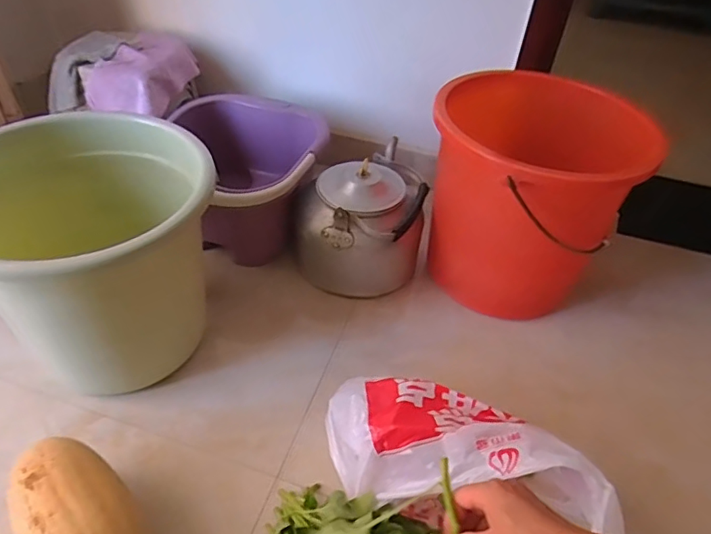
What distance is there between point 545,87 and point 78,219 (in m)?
0.84

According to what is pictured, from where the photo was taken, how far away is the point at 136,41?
113.4cm

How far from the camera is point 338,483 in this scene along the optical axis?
0.73m

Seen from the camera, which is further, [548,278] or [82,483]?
[548,278]

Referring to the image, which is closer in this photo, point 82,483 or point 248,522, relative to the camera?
point 82,483

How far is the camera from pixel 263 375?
885 mm

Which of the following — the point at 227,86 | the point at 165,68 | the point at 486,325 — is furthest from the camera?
the point at 227,86

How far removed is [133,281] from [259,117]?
21.97 inches

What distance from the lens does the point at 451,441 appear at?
632mm

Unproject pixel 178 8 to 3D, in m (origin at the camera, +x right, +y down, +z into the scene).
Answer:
(-0.403, -0.588, 1.195)

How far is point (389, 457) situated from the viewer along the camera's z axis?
656mm

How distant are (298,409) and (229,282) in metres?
0.30

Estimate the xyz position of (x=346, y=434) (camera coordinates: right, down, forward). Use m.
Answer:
(-0.012, 0.224, 0.705)

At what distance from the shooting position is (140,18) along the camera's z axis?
125.8 cm

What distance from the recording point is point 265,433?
79.2 centimetres

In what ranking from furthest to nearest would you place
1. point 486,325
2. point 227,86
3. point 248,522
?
point 227,86
point 486,325
point 248,522

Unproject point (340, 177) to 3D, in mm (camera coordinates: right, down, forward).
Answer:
(-27, -164, 962)

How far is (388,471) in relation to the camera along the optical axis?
2.151 feet

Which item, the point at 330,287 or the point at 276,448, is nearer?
the point at 276,448

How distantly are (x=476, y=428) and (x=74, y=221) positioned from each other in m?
0.69

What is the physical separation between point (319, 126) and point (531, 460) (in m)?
0.77

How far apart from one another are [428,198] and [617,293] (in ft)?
1.40

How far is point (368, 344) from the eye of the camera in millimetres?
943
